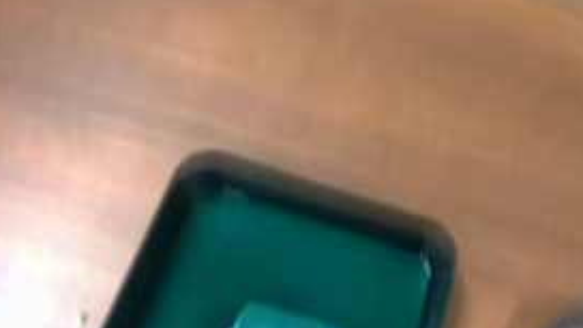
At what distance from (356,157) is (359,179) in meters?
0.018

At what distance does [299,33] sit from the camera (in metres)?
0.553

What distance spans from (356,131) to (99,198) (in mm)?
183

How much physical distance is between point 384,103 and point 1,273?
282 mm

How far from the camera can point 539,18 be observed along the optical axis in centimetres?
58.3

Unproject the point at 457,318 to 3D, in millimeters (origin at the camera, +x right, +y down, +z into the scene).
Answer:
(111, 102, 452)

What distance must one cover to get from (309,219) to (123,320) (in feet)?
0.433

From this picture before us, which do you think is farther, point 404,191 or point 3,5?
point 3,5

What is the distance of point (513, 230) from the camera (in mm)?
486

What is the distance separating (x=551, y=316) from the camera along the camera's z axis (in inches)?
17.97

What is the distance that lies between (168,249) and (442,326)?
0.598 feet

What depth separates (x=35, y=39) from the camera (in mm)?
531

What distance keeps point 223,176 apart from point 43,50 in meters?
0.173

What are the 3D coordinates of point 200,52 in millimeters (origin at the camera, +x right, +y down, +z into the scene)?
(-66, -84, 537)

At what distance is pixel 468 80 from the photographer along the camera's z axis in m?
0.545

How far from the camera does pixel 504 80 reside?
548 millimetres

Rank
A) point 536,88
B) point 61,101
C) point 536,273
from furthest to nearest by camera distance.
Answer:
point 536,88, point 61,101, point 536,273

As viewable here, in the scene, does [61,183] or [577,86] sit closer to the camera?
[61,183]

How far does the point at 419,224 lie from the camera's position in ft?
1.535

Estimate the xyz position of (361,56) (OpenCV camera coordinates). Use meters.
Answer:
(0.057, -0.085, 0.547)

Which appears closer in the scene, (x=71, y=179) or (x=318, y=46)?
(x=71, y=179)

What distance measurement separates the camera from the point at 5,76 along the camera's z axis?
0.515m

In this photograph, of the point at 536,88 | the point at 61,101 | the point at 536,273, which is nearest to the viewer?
the point at 536,273
